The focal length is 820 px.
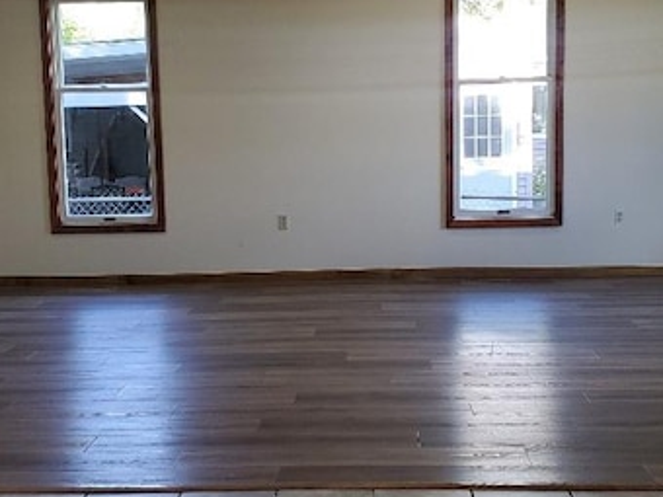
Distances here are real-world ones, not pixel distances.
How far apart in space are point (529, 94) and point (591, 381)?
9.94ft

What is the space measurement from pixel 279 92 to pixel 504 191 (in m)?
1.90

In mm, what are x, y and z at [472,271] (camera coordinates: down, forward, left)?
(178, 6360, -1092)

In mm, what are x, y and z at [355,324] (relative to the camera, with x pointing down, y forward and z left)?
(457, 5005, -148)

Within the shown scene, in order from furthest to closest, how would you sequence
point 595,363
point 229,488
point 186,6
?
1. point 186,6
2. point 595,363
3. point 229,488

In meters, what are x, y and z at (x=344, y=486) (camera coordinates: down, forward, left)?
(0.78, 2.75, -0.04)

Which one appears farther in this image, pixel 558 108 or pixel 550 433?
pixel 558 108

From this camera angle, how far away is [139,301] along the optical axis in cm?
583

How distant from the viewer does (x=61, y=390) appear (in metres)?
3.90

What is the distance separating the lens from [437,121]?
6.24 meters

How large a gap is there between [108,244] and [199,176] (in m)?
0.91

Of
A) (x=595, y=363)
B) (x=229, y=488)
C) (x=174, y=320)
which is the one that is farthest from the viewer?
(x=174, y=320)

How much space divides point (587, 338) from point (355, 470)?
7.12ft

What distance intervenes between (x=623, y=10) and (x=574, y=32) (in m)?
0.39

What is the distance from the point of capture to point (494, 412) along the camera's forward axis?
3.44m

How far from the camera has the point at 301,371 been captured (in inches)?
161

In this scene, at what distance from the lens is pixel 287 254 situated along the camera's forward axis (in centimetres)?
644

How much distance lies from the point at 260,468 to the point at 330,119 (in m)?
3.79

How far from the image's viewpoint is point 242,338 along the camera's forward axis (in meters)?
4.76

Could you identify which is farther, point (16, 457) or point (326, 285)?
point (326, 285)

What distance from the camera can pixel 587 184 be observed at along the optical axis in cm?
626

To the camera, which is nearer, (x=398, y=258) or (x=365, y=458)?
(x=365, y=458)

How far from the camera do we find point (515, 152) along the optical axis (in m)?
6.33
